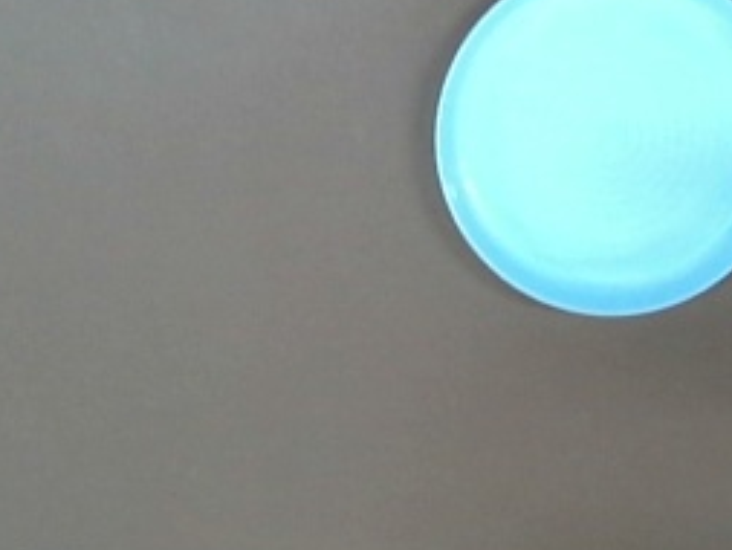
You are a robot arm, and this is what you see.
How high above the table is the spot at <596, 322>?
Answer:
Its height is 0.0cm.
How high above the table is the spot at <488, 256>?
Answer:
Its height is 1.6cm.
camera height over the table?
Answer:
It's 60.0cm up.
